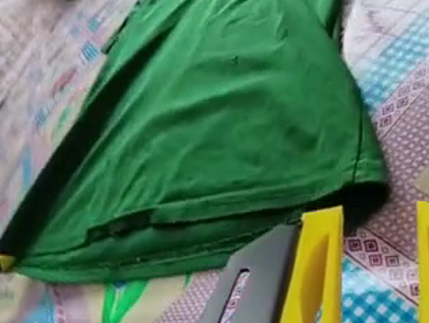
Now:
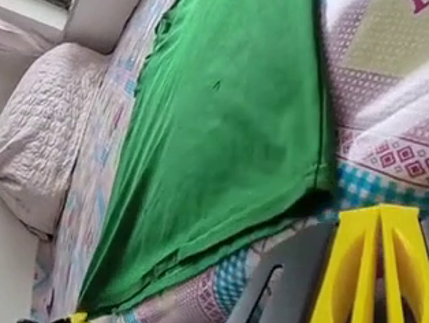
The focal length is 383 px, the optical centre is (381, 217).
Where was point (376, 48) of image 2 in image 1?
out of view
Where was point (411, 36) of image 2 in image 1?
out of view
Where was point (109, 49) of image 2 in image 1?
out of view
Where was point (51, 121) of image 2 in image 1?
out of view
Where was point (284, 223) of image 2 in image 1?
out of view
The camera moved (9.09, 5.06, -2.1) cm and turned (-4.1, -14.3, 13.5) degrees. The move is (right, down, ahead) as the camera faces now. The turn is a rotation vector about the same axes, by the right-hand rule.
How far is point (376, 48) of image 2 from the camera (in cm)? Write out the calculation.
Match in image 1: out of view, so can't triangulate
Depth by eye ≈ 21.6 cm
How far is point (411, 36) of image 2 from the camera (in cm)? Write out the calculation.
Match in image 1: out of view, so can't triangulate
Depth by eye ≈ 20.2 cm
